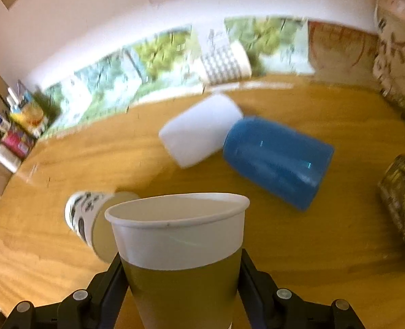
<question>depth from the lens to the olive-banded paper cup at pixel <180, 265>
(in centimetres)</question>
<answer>about 6.7 centimetres</answer>
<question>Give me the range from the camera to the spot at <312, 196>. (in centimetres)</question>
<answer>about 15.6 centimetres</answer>
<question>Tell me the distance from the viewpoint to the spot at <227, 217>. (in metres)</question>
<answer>about 0.070 metres</answer>
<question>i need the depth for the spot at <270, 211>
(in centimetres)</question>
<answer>about 20.0 centimetres</answer>
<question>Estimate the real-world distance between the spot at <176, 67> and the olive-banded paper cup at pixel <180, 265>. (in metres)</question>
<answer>about 0.426 metres</answer>
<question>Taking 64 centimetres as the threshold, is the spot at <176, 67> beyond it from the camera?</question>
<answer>no</answer>
